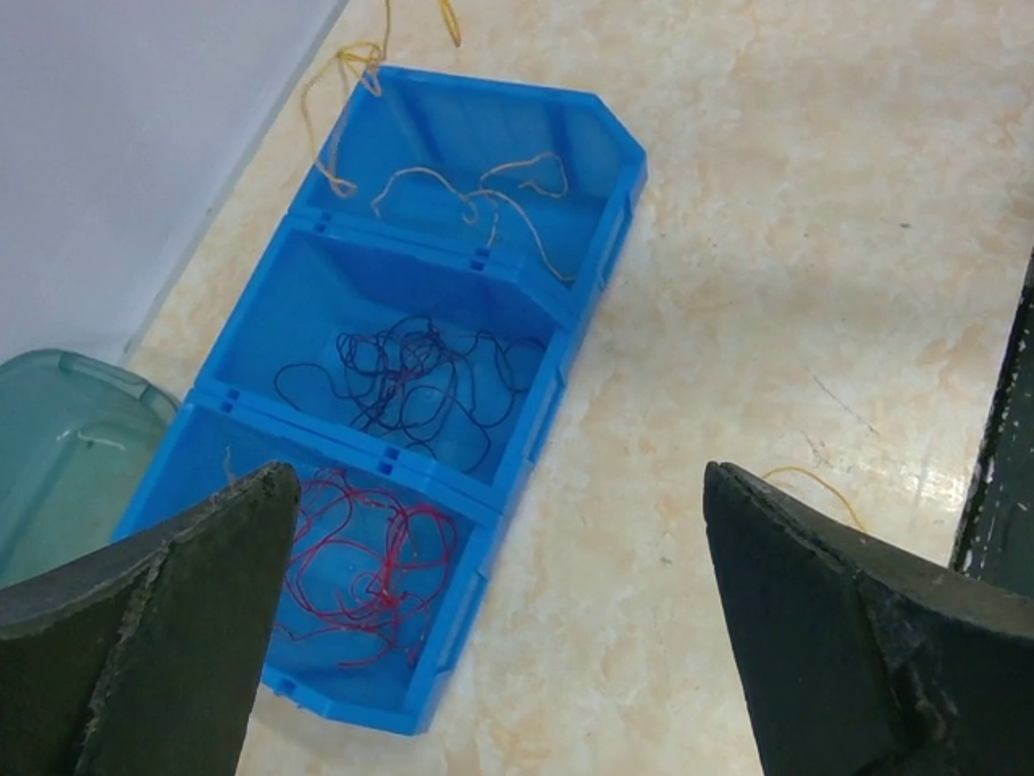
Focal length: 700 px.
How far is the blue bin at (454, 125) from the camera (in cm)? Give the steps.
Actual size ≈ 24.9 cm
Edge pixels: (345, 113), (628, 229)
Size in the image = √((628 − 345)² + (229 − 113)²) = 306 px
Distance from the camera = focal length × actual size ÷ size in the image = 700 × 24.9 ÷ 306 = 57.0 cm
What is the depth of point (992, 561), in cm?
43.9
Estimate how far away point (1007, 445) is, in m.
0.460
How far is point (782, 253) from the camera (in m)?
0.550
